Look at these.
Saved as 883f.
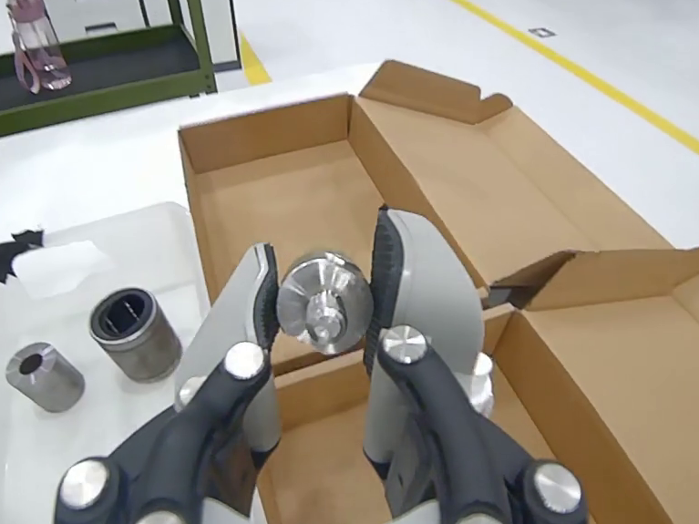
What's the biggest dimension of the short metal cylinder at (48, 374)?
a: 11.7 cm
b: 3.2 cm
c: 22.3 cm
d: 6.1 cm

d: 6.1 cm

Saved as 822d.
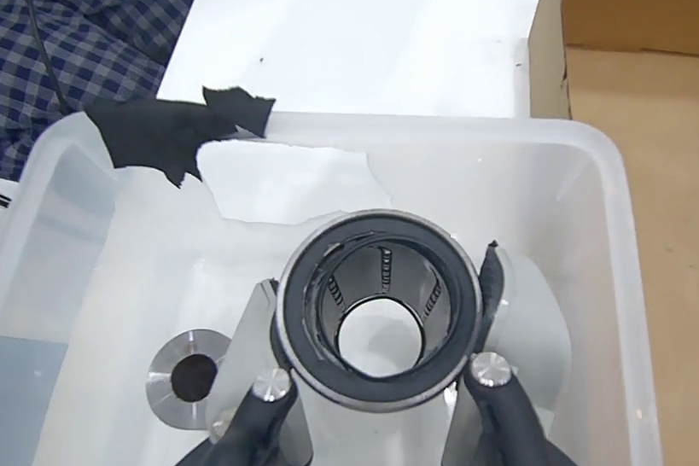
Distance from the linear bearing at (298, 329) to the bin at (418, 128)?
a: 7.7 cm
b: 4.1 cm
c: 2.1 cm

a: 7.7 cm

